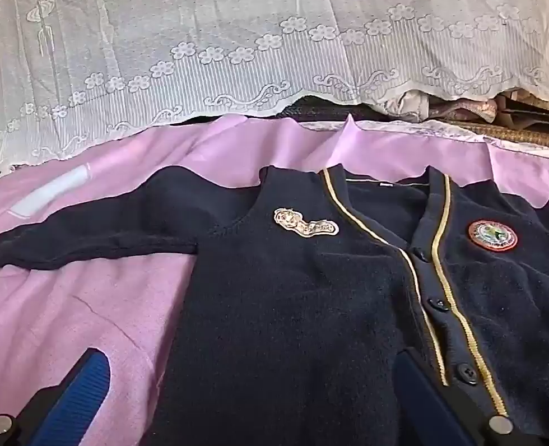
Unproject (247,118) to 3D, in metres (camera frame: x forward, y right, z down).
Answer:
(0.645, -0.050, -0.202)

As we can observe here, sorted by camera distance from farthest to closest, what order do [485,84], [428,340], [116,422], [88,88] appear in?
1. [88,88]
2. [485,84]
3. [428,340]
4. [116,422]

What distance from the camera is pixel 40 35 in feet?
2.02

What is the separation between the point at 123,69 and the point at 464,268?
0.74m

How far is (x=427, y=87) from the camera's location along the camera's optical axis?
0.61 metres

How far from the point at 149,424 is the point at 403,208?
0.31 m

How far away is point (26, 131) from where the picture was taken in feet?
2.26

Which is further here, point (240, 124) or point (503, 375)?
point (240, 124)

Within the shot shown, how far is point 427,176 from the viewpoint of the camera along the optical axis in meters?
0.39

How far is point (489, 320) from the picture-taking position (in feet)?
0.62

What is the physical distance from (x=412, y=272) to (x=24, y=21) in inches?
38.99

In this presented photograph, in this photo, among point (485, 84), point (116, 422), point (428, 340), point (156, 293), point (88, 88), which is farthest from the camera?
point (88, 88)

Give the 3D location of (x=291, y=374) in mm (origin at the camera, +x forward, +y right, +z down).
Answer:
(169, 10, 78)

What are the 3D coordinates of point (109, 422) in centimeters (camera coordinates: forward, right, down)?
(13.6, -8.1, 9.8)

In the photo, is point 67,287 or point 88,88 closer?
point 67,287

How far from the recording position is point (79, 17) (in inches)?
23.92

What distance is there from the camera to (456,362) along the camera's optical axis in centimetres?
15.8

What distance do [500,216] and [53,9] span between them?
0.96 m

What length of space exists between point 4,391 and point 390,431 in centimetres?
21.7

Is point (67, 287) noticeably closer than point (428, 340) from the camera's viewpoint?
No

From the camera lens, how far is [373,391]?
5.85 inches

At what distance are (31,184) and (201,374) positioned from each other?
0.56m

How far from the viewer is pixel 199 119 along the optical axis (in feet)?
2.29
